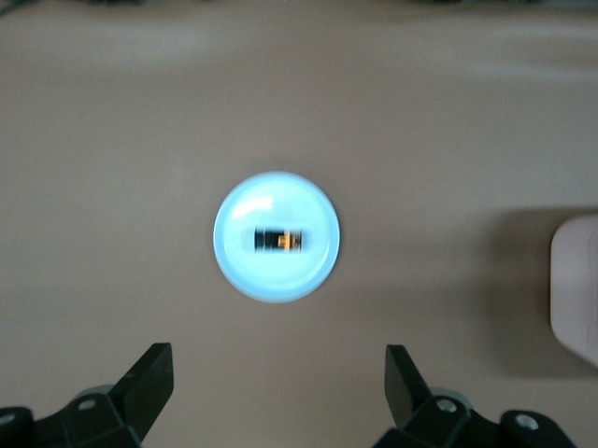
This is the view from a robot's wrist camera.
What's the depth to the point at (552, 54)? -> ~21.0 inches
What's the depth to the battery at (281, 240)? -> ~20.5 inches
What's the depth to the point at (502, 426)? -> ~3.8 inches
What's the depth to the point at (372, 55)? -> ~21.3 inches
What's the depth to the point at (515, 299)? -> ~21.4 inches
What's the depth to the point at (179, 374)? -> ~22.1 inches
